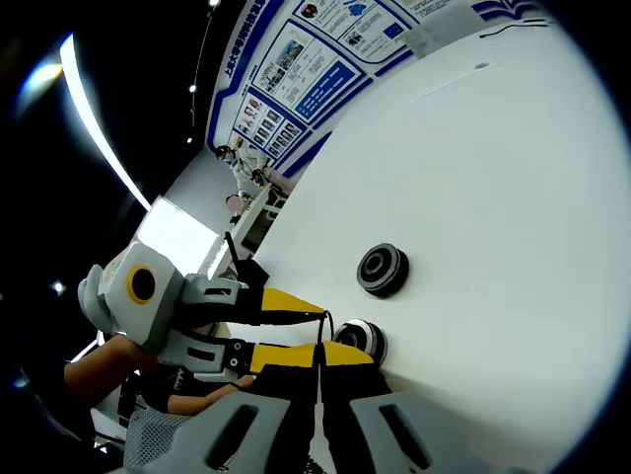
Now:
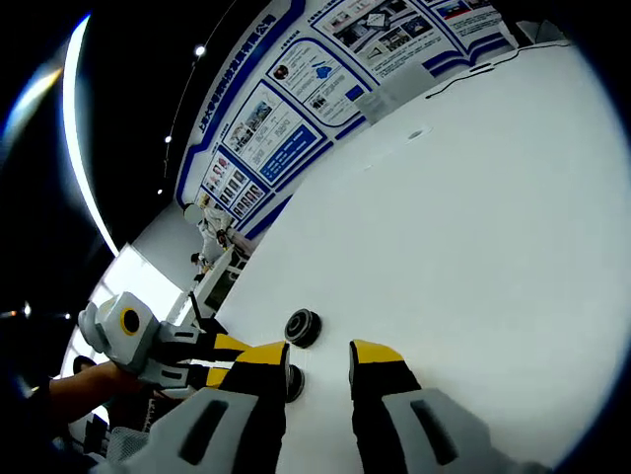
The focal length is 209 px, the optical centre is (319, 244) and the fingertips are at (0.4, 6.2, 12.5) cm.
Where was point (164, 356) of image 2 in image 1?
[192, 321]
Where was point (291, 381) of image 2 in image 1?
[375, 345]
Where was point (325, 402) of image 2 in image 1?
[418, 368]
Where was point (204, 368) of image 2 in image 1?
[247, 345]
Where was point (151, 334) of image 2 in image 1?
[172, 297]
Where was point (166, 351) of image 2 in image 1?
[195, 313]
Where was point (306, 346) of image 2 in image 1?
[389, 295]
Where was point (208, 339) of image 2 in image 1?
[252, 297]
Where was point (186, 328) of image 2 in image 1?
[221, 282]
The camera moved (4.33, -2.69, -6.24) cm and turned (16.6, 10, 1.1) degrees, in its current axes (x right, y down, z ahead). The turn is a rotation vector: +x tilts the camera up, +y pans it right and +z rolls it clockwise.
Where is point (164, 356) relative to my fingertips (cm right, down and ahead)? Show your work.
Match in image 1: (192, 321)
Lens distortion: too large to triangulate
Estimated depth ~ 14.8 cm
Right of the camera ~ -16.2 cm
Down from the camera ~ 11.7 cm
Offset = (right, down, depth) - fingertips = (-16.2, 11.7, 14.8) - (0.4, 6.2, 12.5) = (-16.6, 5.5, 2.3) cm
Between the fingers? no
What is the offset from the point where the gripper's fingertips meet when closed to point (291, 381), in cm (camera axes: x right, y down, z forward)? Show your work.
Match in image 1: (375, 345)
Lens distortion: too large to triangulate
Estimated depth ~ 16.2 cm
Right of the camera ~ -2.6 cm
Down from the camera ~ 12.7 cm
Offset = (right, down, depth) - fingertips = (-2.6, 12.7, 16.2) - (0.4, 6.2, 12.5) = (-3.0, 6.5, 3.7) cm
Between the fingers? no
